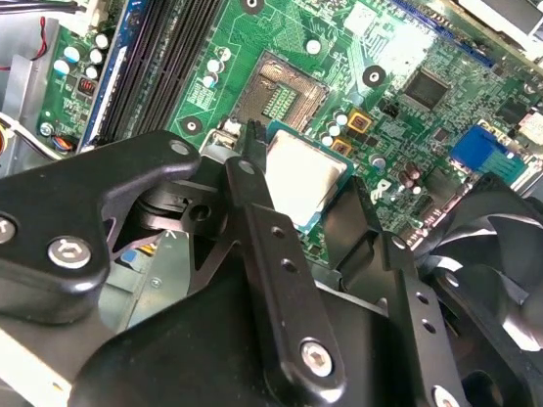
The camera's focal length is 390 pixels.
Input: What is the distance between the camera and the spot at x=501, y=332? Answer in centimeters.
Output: 10.8 centimeters
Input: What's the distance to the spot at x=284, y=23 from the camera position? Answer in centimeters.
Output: 19.5 centimeters
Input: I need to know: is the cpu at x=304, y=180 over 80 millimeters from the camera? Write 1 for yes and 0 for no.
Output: 1
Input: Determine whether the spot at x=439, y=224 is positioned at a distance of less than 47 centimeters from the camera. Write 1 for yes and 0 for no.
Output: 1
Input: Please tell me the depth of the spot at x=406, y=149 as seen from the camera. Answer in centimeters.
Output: 23.2 centimeters
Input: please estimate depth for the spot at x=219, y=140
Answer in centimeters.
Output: 22.6 centimeters
